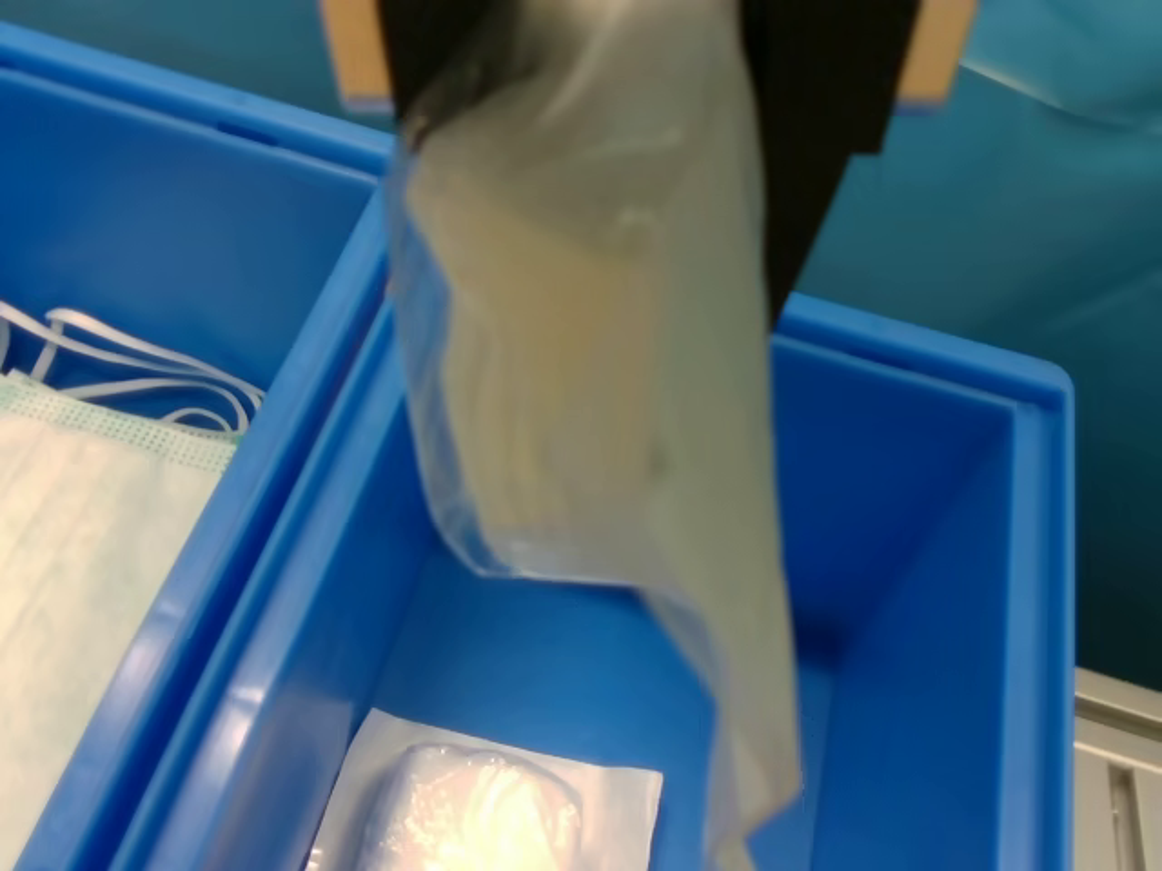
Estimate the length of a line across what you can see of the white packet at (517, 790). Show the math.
Physical size ≈ 8.9 cm
Edge pixels: (334, 790), (659, 790)
Size in pixels = 659 - 334 = 325 px
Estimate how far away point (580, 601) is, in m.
0.36
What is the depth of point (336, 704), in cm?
27.4
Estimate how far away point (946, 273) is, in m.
0.43
